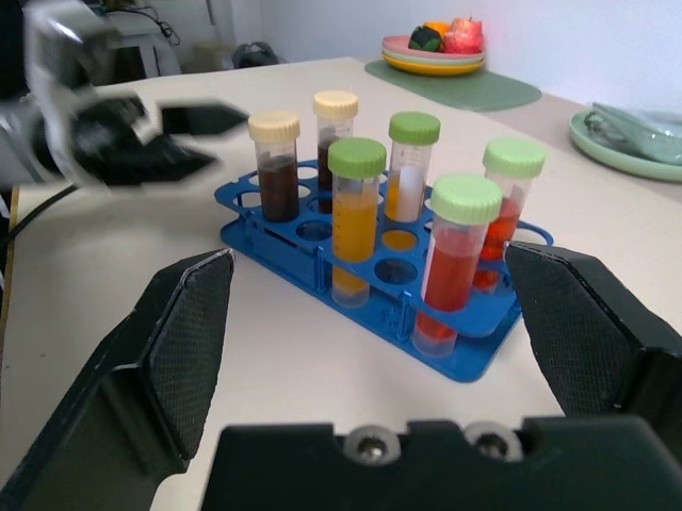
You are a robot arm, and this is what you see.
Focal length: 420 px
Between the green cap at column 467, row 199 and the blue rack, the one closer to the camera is the green cap.
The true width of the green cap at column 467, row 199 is 0.03 metres.
